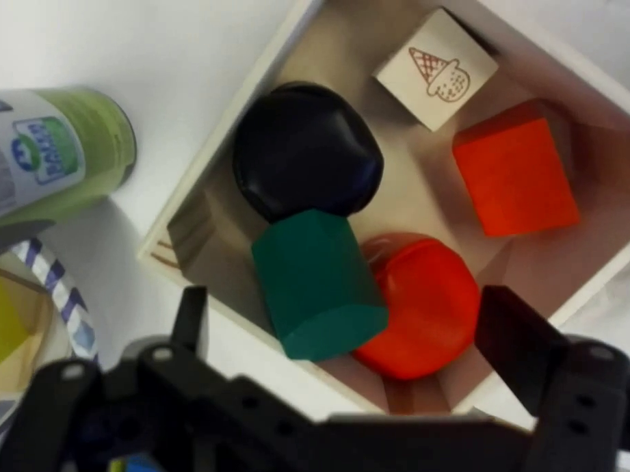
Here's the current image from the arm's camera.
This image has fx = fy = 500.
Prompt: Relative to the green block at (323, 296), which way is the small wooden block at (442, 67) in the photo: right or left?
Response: right

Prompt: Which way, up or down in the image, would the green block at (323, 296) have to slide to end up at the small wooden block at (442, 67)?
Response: up

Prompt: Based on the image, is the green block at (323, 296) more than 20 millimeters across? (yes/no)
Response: yes

